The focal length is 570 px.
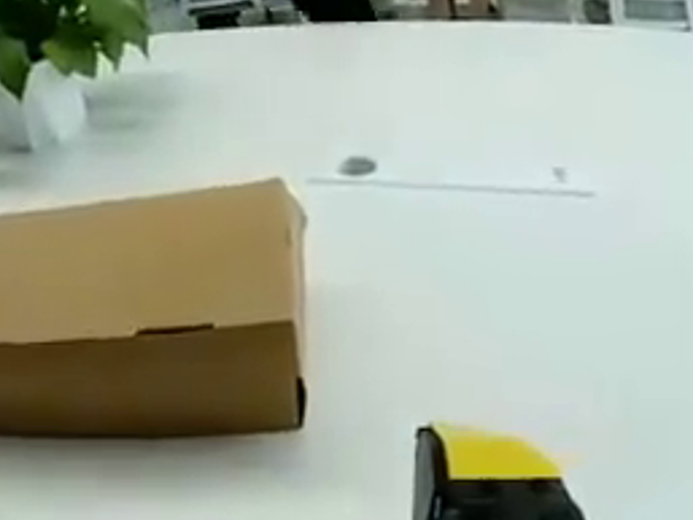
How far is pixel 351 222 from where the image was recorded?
0.52 m

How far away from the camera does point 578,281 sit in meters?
0.43

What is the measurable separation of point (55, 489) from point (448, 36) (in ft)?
3.04

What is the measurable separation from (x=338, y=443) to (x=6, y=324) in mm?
207

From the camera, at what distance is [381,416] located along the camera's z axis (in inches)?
13.72

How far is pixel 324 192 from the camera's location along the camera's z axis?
56.5cm

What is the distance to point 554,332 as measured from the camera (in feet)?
1.29

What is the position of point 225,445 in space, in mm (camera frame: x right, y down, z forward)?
(-68, 115, 333)

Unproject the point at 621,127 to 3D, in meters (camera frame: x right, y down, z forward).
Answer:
(0.344, -0.138, 0.627)

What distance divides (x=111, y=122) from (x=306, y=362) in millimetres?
558

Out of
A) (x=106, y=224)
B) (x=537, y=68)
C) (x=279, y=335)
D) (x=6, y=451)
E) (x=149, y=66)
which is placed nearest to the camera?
(x=279, y=335)

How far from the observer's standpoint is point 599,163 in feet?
1.87

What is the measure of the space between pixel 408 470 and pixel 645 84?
67.7 centimetres

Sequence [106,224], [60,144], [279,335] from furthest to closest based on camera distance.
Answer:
[60,144] → [106,224] → [279,335]

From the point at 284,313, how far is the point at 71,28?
558mm

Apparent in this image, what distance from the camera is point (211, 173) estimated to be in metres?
0.61

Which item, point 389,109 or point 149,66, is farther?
point 149,66

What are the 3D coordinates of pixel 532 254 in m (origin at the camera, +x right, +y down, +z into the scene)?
(0.157, 0.000, 0.464)

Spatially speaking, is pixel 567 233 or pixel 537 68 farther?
pixel 537 68

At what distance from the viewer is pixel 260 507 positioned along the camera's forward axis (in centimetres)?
29.9

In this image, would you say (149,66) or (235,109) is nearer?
(235,109)

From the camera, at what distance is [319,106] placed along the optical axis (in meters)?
0.75

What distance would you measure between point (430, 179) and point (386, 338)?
22.0cm
